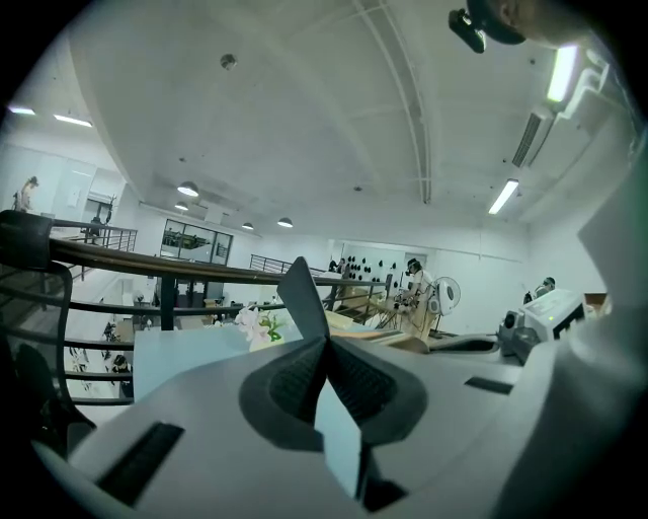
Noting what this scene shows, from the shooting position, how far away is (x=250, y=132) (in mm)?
2244

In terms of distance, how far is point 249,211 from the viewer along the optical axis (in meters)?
5.811

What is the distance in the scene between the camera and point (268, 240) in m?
5.979

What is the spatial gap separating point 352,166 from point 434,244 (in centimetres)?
259.1

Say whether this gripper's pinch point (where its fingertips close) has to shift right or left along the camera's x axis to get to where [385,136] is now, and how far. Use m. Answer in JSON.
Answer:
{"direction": "right", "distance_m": 1.075}

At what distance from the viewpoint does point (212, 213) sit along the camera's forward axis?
15.194 feet

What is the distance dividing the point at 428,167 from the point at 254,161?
3.745 metres

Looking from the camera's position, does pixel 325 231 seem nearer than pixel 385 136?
No

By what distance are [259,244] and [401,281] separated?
18.376 ft

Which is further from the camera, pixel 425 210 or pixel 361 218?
pixel 361 218

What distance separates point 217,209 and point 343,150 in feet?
15.559

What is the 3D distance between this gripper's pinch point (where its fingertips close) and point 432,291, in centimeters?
188.8

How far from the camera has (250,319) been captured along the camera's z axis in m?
0.425

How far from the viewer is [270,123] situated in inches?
81.81

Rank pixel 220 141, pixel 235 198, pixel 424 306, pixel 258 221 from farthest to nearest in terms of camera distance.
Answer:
1. pixel 258 221
2. pixel 235 198
3. pixel 220 141
4. pixel 424 306

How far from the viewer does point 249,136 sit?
2.339m

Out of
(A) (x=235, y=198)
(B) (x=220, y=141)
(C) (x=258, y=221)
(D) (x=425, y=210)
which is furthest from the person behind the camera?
(C) (x=258, y=221)

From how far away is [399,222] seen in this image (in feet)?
11.557

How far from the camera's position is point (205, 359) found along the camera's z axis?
13.68 inches

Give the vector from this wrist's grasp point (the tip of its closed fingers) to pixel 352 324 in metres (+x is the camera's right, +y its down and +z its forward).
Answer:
(0.201, 0.395, 0.878)

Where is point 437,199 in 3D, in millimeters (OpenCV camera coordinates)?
(2834, -1492, 3064)

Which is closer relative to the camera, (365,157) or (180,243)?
(365,157)

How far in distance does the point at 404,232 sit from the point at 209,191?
245.09 inches

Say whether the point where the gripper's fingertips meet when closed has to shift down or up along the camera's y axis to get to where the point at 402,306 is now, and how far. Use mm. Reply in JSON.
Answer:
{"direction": "down", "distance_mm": 621}

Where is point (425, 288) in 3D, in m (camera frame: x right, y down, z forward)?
(1.224, 0.340, 1.586)

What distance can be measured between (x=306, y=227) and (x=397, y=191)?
292.9 centimetres

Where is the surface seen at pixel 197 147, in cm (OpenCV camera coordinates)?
(-277.1, -250.4, 233.7)
